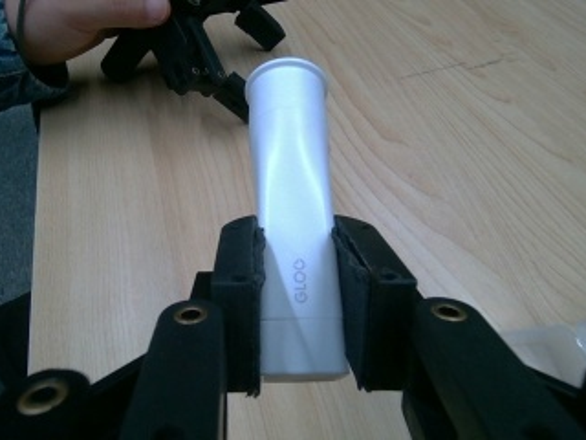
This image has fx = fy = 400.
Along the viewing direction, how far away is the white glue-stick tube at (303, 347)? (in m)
0.079m
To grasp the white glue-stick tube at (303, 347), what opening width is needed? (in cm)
1.6cm
